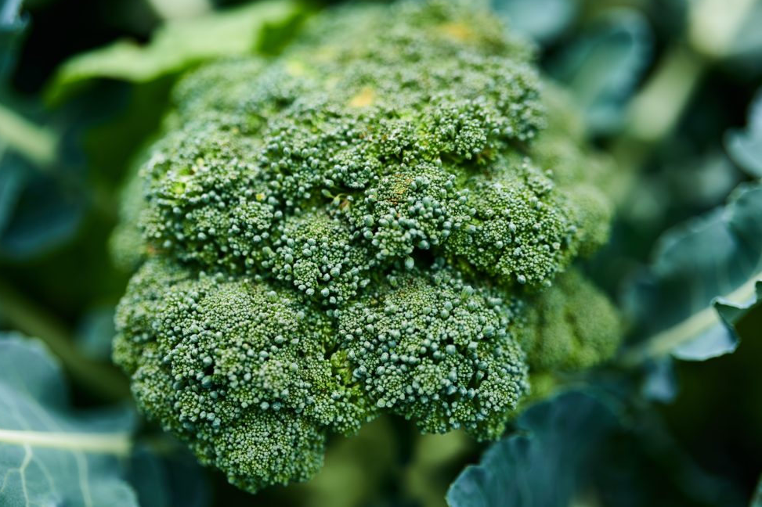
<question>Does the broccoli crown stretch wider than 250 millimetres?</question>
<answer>No.</answer>
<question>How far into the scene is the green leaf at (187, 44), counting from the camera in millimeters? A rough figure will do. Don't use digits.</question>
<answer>Three hundred six millimetres.</answer>
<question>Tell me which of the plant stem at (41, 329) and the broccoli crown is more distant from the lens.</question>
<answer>The plant stem.</answer>
